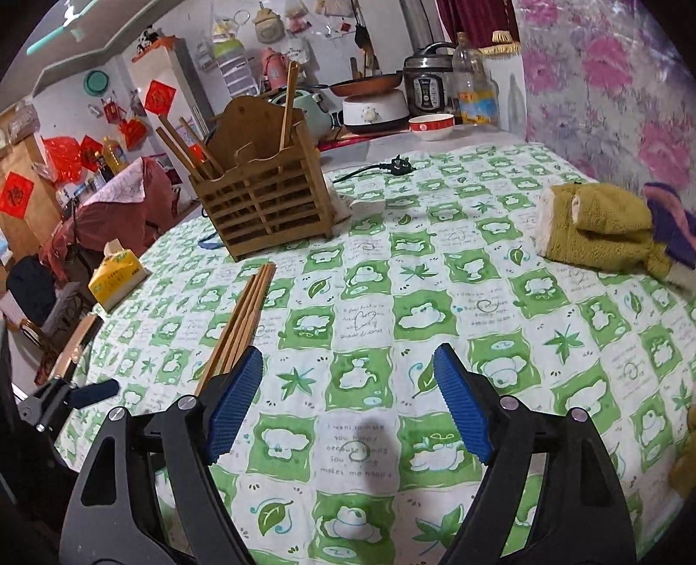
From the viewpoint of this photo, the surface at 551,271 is 176 mm away.
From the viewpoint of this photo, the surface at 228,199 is 283 mm away.
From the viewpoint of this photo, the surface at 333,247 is 293 mm away.
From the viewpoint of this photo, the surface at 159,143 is 2102 mm away.
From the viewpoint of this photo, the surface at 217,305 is 270 mm away.
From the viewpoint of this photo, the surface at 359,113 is 727 mm away.
